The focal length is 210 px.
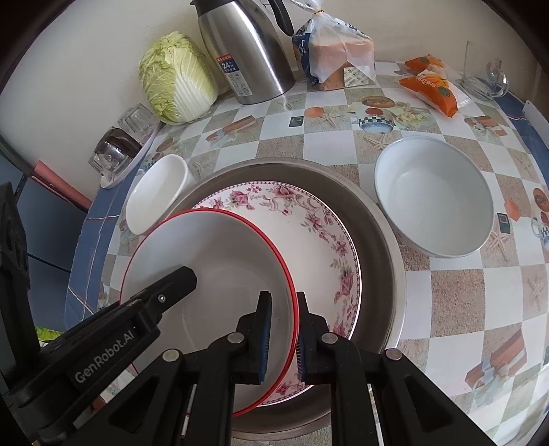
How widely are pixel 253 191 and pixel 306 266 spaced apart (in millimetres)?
81

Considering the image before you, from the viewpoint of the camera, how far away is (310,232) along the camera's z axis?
16.9 centimetres

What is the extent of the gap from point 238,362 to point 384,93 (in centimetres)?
39.0

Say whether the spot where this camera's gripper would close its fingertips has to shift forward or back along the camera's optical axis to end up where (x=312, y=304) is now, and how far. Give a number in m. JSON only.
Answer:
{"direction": "forward", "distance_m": 0.029}

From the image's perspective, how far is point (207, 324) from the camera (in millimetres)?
143

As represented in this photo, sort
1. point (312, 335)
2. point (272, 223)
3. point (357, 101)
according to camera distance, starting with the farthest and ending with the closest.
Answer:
point (357, 101)
point (272, 223)
point (312, 335)

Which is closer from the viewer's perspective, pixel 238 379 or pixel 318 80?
pixel 238 379

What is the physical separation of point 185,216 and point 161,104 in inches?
14.18

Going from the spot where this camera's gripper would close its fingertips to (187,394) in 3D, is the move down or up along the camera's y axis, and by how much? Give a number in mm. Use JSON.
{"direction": "down", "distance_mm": 21}

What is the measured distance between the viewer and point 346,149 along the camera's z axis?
23.2 centimetres

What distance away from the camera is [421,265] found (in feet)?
0.53

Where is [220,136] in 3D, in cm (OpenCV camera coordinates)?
(-10.0, -18.2, 32.3)

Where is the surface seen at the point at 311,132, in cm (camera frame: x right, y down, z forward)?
(4.5, -15.0, 25.9)

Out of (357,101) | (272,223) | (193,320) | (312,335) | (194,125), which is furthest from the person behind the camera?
(194,125)

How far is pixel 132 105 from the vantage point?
44.5 centimetres

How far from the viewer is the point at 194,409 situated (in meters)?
0.04

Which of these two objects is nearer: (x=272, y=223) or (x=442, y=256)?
(x=442, y=256)

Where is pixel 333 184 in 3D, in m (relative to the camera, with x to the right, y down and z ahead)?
(0.043, -0.045, 0.157)

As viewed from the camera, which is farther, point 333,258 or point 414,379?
point 333,258

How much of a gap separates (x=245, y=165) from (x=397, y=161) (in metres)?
0.14

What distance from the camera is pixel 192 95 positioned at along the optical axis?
0.31 metres

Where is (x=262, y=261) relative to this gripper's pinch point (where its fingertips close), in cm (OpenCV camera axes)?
(-1.1, -2.4, 0.7)

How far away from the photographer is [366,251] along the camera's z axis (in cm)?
13.3

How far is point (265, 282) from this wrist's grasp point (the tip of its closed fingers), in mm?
19

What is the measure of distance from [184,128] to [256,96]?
0.611ft

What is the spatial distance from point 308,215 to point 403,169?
103mm

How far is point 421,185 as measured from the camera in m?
0.16
